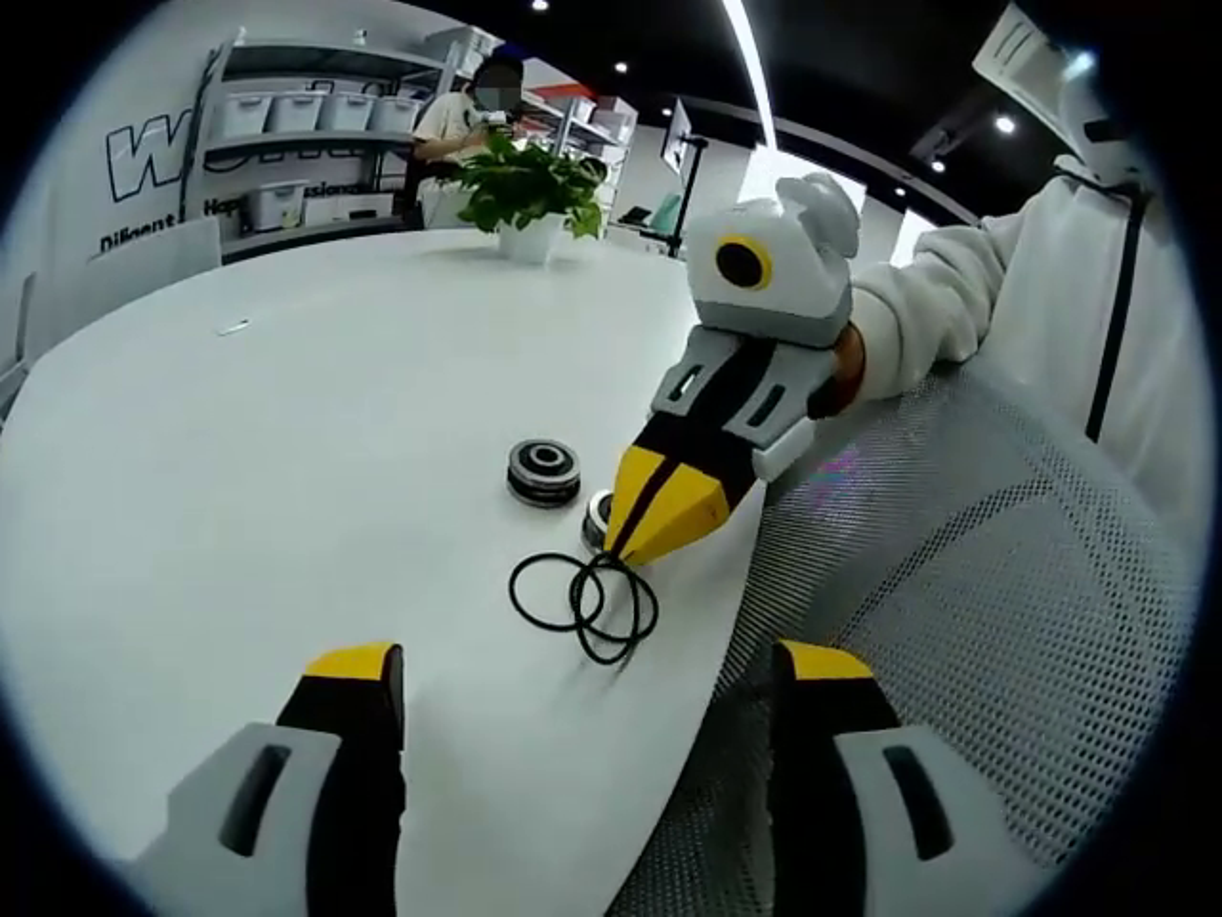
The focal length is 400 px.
1. The dark metal wheel: how wide?
Approximately 40 mm
2. Depth reading at the dark metal wheel?
Approximately 221 mm
3. How much distance lies between the potted plant at column 529, row 190 and the dark metal wheel at column 545, row 470, point to point?
Approximately 766 mm
